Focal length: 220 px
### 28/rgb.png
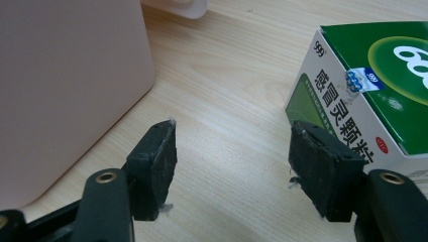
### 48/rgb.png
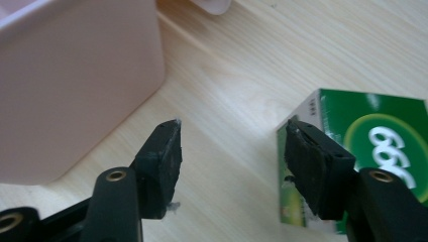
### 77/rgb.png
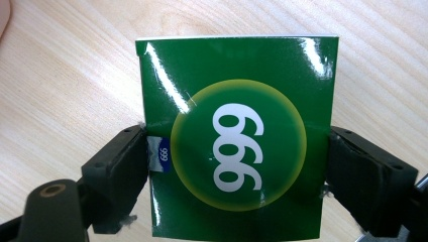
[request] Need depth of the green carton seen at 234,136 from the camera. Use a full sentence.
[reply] Seen from the camera, the green carton seen at 234,136 lies at a depth of 7.8 centimetres.
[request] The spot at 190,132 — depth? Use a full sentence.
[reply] The camera sees the spot at 190,132 at a depth of 7.8 centimetres.
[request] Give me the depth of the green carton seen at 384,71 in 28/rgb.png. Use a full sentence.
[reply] The green carton seen at 384,71 in 28/rgb.png has a depth from the camera of 10.7 centimetres.
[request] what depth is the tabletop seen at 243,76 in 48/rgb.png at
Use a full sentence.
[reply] Looking through the camera, the tabletop seen at 243,76 in 48/rgb.png is about 22.8 centimetres away.
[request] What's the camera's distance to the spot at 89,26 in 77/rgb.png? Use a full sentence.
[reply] Seen from the camera, the spot at 89,26 in 77/rgb.png lies at a depth of 15.3 centimetres.
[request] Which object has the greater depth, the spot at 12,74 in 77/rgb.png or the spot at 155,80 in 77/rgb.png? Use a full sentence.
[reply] Depth comparison of the spot at 12,74 in 77/rgb.png and the spot at 155,80 in 77/rgb.png: the farther is the spot at 12,74 in 77/rgb.png.
